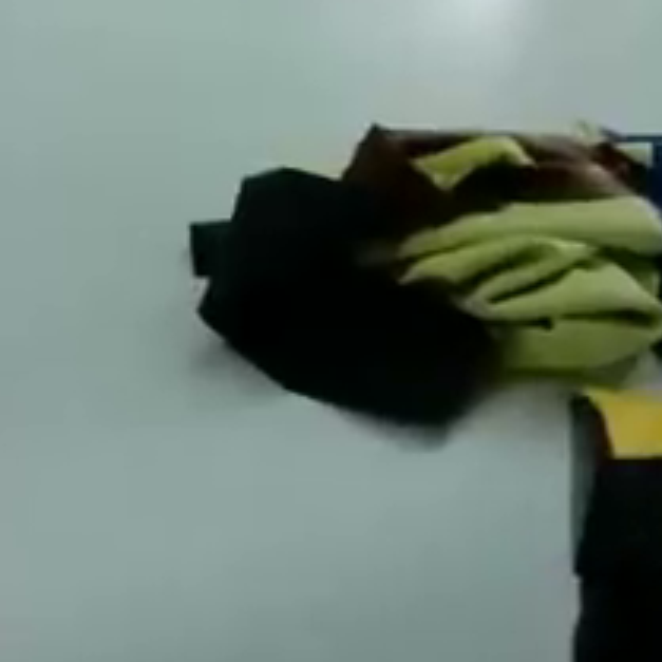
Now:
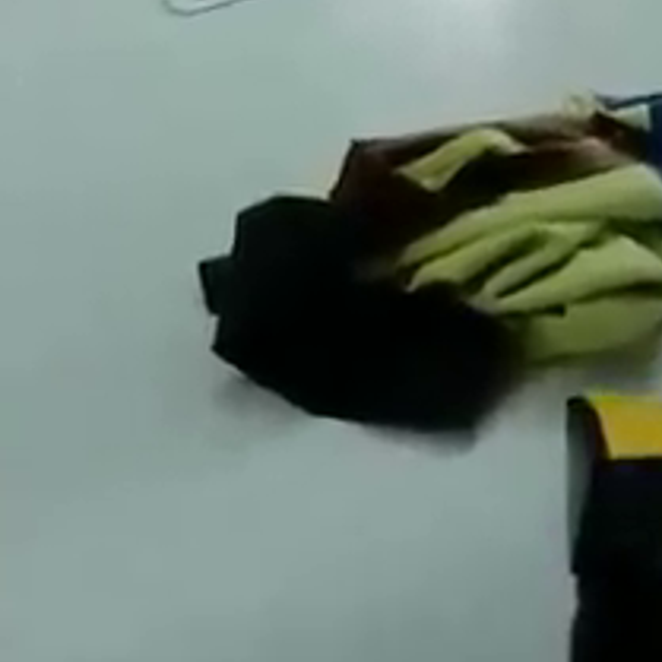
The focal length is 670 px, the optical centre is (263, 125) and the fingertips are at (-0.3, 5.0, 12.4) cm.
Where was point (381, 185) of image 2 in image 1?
[394, 173]
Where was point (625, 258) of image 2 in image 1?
[615, 284]
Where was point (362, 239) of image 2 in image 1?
[367, 223]
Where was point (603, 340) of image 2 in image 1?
[581, 360]
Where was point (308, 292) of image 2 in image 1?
[305, 268]
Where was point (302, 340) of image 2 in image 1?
[292, 315]
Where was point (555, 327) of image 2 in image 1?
[538, 340]
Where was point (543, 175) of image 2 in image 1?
[546, 192]
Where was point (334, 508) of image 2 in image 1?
[303, 488]
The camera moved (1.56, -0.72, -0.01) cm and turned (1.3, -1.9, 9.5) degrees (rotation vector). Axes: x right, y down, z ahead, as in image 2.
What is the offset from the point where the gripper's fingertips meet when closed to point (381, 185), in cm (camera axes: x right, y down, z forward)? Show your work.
Match in image 1: (394, 173)
Lens distortion: small
With the camera's turn undone = (394, 173) rotated by (-1.3, 1.9, -9.5) degrees = (425, 164)
Shift in x = 425 - 381 = 44 px
Pixels from centre = 425 - 263 = 162 px
Depth = (focal length * move right - pixels from centre * move ahead) / shift = (670 * 1.56 - 162 * (-0.01)) / 44 = (1045.2 - (-1.62)) / 44 = 1046.82 / 44 = 23.8 cm
Right of the camera = (x - centre x) * depth / focal length = (381 - 263) * 23.8 / 670 = 4.2 cm
Down from the camera = (y - centre y) * depth / focal length = (185 - 125) * 23.8 / 670 = 2.1 cm
Offset = (right, down, depth) - fingertips = (4.2, 2.1, 23.8) - (-0.3, 5.0, 12.4) = (4.5, -2.9, 11.4) cm
If I closed now, would that point be between the fingertips? no
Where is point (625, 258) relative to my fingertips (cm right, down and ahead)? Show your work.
Match in image 1: (615, 284)
Lens distortion: too large to triangulate
Estimated depth ≈ 21.6 cm
Right of the camera ≈ 13.3 cm
Down from the camera ≈ 4.9 cm
Offset = (right, down, depth) - fingertips = (13.3, 4.9, 21.6) - (-0.3, 5.0, 12.4) = (13.6, -0.1, 9.2) cm
If I closed now, would that point be between the fingertips? no
